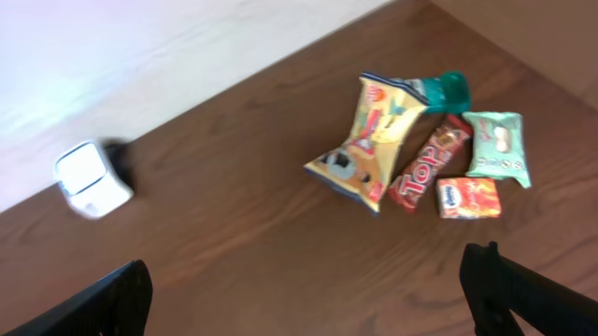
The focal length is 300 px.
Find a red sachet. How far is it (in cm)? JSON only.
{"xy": [451, 134], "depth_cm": 47.9}
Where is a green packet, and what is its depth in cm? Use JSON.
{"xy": [499, 154], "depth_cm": 43.1}
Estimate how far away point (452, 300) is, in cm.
38.8
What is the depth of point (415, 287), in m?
0.404
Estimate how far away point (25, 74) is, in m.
0.478
